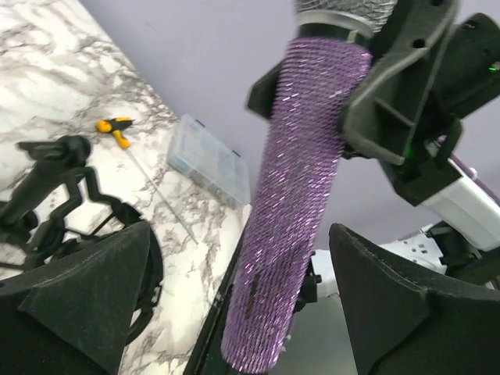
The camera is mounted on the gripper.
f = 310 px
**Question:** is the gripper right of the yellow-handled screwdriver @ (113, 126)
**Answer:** Yes

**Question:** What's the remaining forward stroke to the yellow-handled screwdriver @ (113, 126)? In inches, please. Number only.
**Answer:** 12.6

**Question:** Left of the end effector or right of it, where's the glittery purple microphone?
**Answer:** right

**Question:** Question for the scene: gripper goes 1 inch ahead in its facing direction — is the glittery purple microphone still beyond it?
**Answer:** Yes

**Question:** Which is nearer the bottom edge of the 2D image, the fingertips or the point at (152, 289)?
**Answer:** The point at (152, 289)

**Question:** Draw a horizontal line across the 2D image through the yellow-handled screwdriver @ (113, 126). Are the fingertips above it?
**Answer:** No

